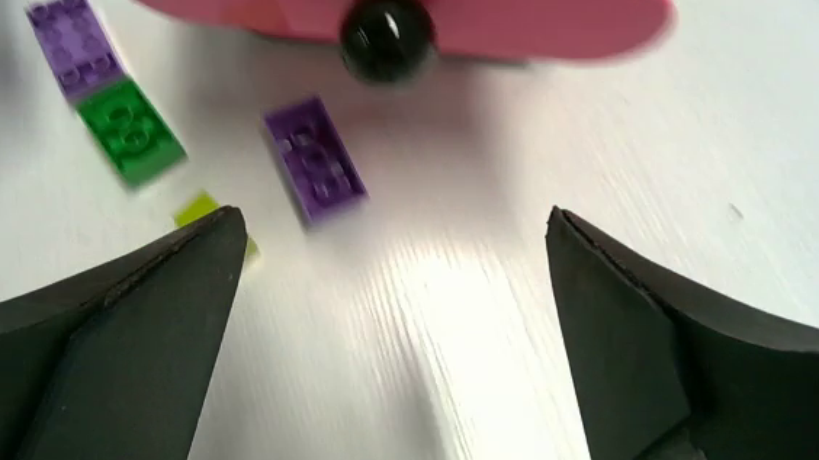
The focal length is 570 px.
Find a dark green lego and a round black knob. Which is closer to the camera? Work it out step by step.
Dark green lego: at (125, 125), depth ≈ 28.6 cm
Round black knob: at (386, 31), depth ≈ 17.5 cm
Compare the depths: 17.5 < 28.6
Closer to the camera: round black knob
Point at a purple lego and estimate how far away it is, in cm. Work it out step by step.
Position in the image: (317, 161)
Edges: (286, 170), (341, 143)
Apparent size = √((341 - 286)² + (170 - 143)²) = 61 px
True size ≈ 3.1 cm
Depth = focal length · true size / apparent size = 570 · 3.1 / 61 = 29.0 cm
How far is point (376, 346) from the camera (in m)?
0.273
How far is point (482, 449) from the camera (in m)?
0.259
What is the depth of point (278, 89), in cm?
32.5
